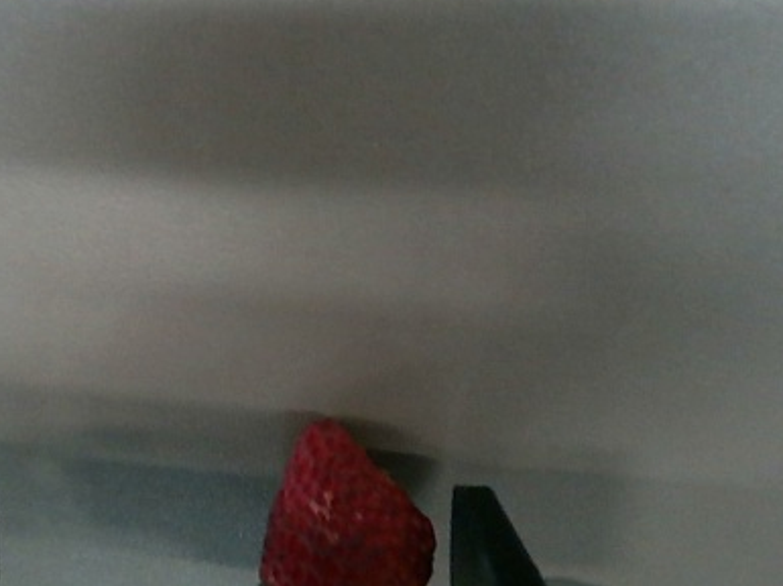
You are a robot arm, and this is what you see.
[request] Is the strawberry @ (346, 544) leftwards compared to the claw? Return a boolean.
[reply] false
